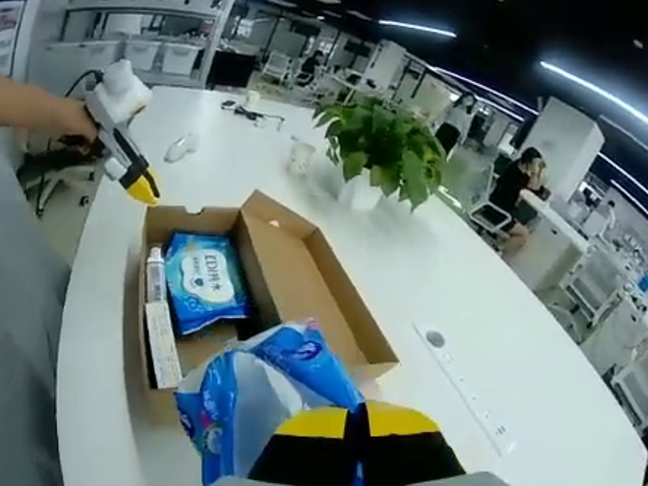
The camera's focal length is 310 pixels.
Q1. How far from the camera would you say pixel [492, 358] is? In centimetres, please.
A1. 52.2 centimetres

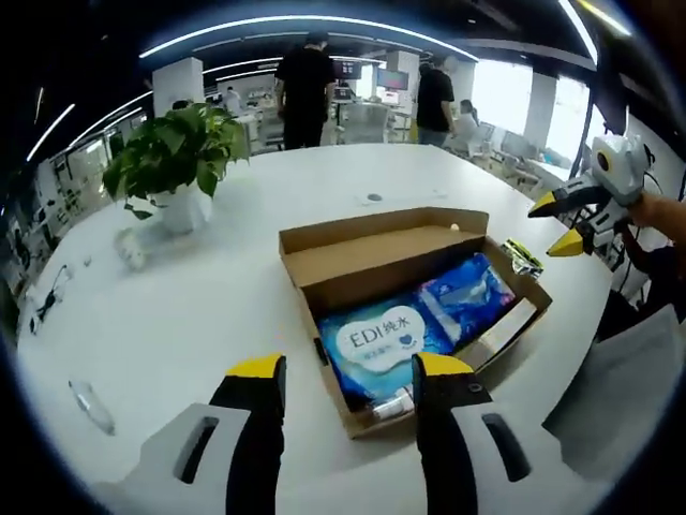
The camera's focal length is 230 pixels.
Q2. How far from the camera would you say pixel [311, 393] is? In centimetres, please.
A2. 22.0 centimetres

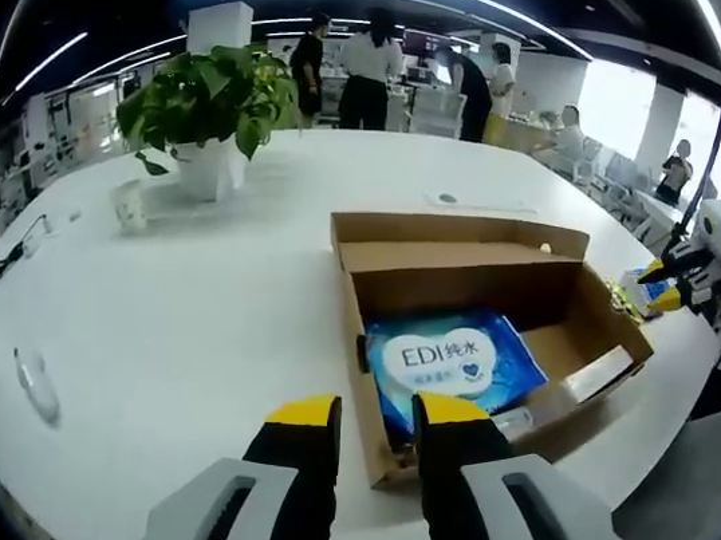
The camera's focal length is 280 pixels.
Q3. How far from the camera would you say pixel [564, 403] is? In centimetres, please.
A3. 17.0 centimetres

